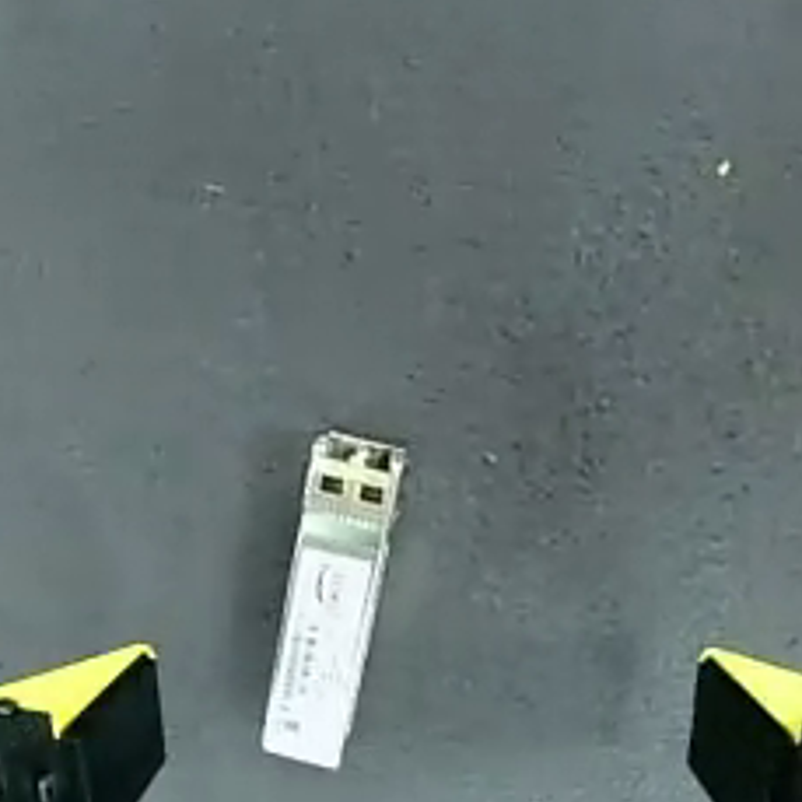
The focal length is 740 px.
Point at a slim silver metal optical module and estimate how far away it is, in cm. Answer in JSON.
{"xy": [355, 478], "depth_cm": 11.3}
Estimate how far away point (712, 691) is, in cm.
10.4
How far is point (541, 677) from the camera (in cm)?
11.9
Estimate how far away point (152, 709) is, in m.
0.108
